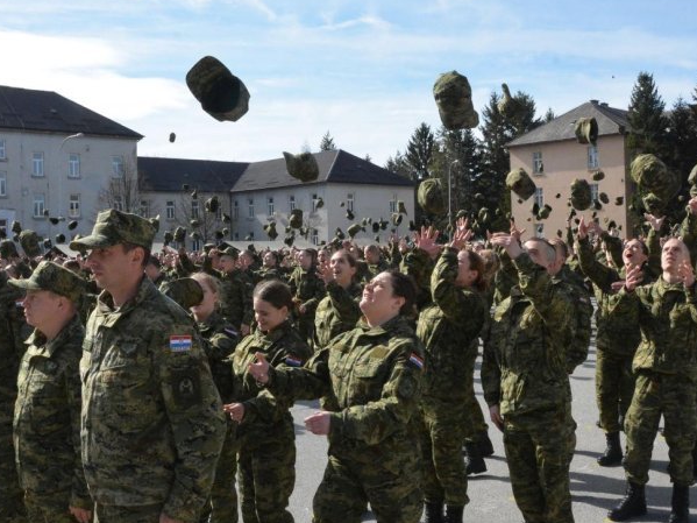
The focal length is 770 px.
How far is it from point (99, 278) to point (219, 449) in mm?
923

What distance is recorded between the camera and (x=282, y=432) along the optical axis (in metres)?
4.69

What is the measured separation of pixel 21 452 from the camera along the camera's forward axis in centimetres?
398

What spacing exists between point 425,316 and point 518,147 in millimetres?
55057

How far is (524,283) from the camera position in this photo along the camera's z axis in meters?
4.91

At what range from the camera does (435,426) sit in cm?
550

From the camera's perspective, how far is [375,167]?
64.9m

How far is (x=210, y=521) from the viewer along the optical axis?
17.8 ft

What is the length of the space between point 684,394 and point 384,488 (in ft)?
10.2

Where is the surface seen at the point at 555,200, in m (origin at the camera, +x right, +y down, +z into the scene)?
(15.68, -4.59, 58.31)

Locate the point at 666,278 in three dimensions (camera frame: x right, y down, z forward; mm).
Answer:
(2559, 140, 6218)

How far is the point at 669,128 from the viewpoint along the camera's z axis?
43434 millimetres

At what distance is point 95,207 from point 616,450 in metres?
51.9

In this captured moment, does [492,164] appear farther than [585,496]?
Yes

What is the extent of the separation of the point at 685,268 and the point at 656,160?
2.46m

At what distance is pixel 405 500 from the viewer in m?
4.01

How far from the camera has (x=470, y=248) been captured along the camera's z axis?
645 cm

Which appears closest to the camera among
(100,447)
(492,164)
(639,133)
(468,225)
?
(100,447)

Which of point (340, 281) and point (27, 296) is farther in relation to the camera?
point (340, 281)

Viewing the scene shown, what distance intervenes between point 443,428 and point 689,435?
193 centimetres

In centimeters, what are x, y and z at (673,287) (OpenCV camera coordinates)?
(260, 20, 617)

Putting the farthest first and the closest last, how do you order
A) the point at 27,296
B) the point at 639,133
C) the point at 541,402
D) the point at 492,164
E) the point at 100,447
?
the point at 492,164 > the point at 639,133 > the point at 541,402 > the point at 27,296 > the point at 100,447

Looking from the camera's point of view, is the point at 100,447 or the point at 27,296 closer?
the point at 100,447
